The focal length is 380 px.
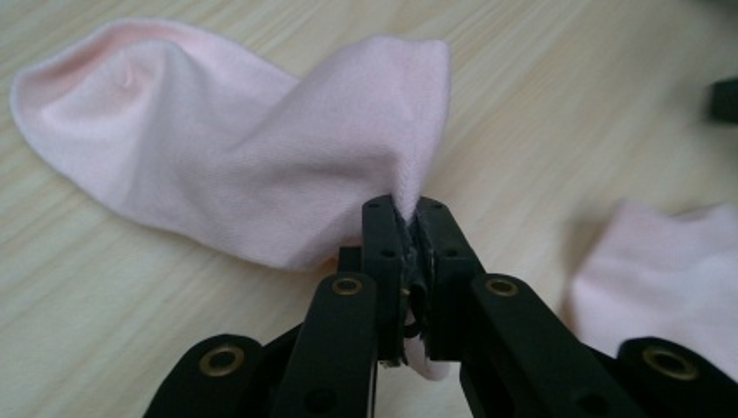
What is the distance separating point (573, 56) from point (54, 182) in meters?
0.240

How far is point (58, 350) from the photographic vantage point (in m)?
0.114

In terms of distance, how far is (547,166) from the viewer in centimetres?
17.3

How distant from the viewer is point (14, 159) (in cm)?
12.9

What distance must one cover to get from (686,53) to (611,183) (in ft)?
0.381

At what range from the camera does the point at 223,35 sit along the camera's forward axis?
0.160 m

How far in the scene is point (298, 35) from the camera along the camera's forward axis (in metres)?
0.168

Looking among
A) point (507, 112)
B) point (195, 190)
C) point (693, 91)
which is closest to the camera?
point (195, 190)

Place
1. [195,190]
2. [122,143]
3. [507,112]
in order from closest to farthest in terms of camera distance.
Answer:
[195,190] < [122,143] < [507,112]

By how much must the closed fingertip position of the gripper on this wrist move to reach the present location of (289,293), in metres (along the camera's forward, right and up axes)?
(0.006, -0.035, -0.019)

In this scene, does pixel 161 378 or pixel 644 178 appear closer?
pixel 161 378

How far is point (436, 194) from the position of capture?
0.514 ft

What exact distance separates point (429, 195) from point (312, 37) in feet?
0.291

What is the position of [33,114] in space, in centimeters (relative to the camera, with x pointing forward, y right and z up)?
(13.5, -12.1, 3.4)

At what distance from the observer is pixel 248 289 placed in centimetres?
13.1

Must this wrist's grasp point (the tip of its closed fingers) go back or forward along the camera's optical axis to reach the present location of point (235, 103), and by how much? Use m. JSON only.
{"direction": "forward", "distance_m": 0.036}

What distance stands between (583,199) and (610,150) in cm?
3.4

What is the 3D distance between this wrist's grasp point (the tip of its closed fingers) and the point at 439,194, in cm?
5.0

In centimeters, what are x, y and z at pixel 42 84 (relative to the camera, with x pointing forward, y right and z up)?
(13.9, -12.1, 4.6)

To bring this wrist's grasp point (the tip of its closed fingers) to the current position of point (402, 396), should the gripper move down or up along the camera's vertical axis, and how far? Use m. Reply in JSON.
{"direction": "down", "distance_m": 0.057}

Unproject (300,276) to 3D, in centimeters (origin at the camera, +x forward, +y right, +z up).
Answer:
(12.2, -2.2, -2.2)

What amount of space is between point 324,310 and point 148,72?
13.2cm

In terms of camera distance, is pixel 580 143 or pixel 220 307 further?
pixel 580 143

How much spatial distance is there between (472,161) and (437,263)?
0.321 feet

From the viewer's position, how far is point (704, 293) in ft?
0.554

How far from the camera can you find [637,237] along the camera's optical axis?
169 mm
